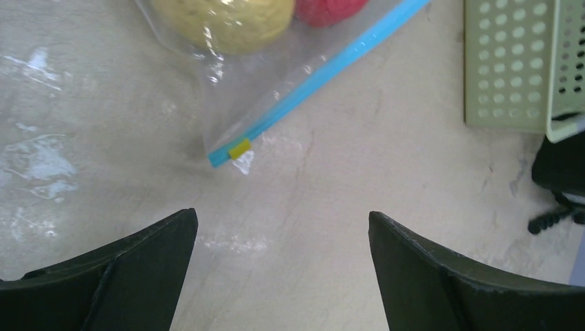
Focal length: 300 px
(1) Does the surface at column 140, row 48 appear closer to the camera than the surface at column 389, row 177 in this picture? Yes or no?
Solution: Yes
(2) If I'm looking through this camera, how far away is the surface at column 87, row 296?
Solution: Approximately 7.0 centimeters
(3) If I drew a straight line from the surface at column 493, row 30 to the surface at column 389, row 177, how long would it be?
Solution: Approximately 17.6 centimeters
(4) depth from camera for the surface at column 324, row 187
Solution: Approximately 25.5 centimeters
